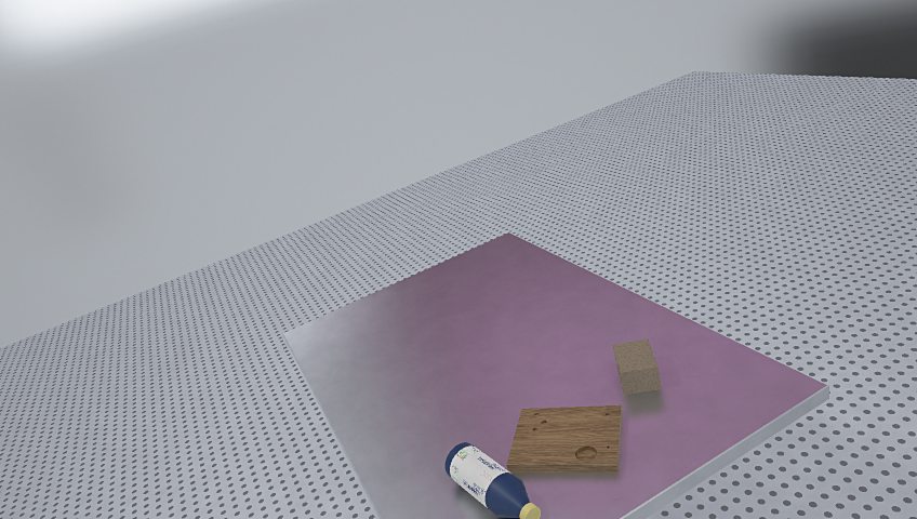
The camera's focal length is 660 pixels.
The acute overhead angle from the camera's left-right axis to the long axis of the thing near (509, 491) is 54 deg.
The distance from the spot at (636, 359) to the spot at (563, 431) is 19.8 cm.
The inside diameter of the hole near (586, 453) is 3.6 cm.
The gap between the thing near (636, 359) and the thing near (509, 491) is 28.2 cm.
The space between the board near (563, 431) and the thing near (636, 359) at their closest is 4.7 cm.
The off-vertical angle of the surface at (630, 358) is 90 deg.
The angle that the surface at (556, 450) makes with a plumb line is 90 deg.
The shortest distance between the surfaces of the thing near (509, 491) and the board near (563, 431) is 2.1 cm.
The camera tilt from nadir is 66 deg.
